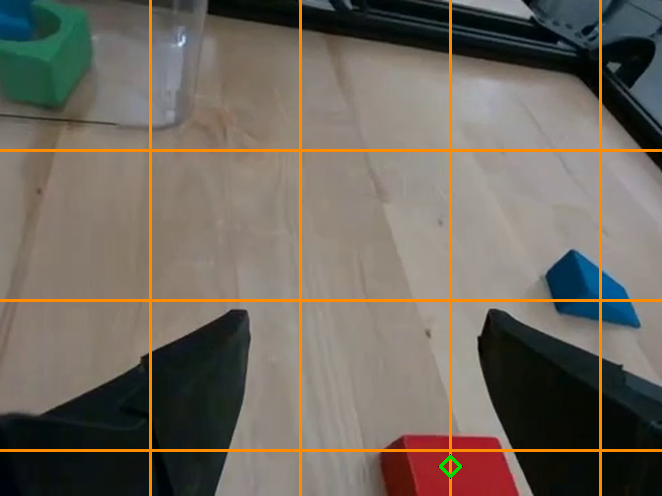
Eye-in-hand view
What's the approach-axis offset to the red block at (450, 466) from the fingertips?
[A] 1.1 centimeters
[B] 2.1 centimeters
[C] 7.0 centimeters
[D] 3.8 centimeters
D

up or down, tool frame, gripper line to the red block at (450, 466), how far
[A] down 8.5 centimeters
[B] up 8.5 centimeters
A

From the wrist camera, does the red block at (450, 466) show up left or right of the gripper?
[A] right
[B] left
A

